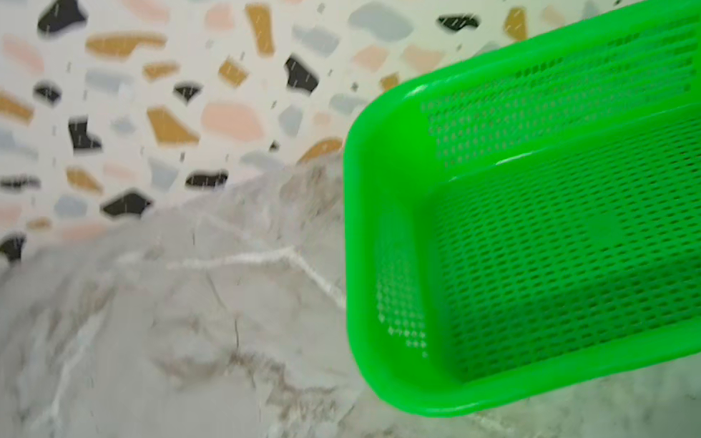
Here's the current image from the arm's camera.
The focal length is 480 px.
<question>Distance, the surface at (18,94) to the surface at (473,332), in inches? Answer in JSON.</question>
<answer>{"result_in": 18.3}</answer>
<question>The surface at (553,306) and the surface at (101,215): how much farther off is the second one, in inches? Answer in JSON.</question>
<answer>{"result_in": 11.8}</answer>
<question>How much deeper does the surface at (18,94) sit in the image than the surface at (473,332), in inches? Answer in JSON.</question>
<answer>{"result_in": 6.4}</answer>
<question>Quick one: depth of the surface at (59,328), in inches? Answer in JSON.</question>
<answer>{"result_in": 22.0}</answer>
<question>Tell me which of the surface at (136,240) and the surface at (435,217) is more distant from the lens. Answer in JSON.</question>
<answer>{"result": "surface at (136,240)"}</answer>
